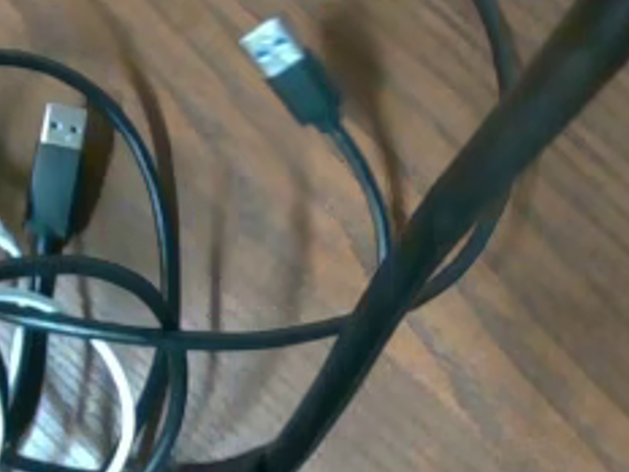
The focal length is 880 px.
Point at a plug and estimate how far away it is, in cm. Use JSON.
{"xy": [55, 183], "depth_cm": 26.9}
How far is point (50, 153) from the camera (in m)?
0.269
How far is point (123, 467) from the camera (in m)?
0.270
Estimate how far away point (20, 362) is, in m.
0.273
